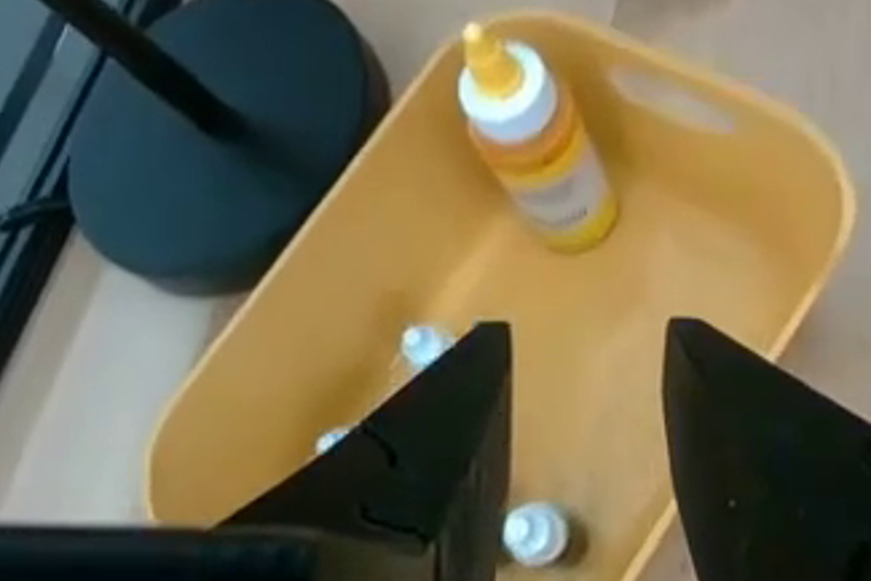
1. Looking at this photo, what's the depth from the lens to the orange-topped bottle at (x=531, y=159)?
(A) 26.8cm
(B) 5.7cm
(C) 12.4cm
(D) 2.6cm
A
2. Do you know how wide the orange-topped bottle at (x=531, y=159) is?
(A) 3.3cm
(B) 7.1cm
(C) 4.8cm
A
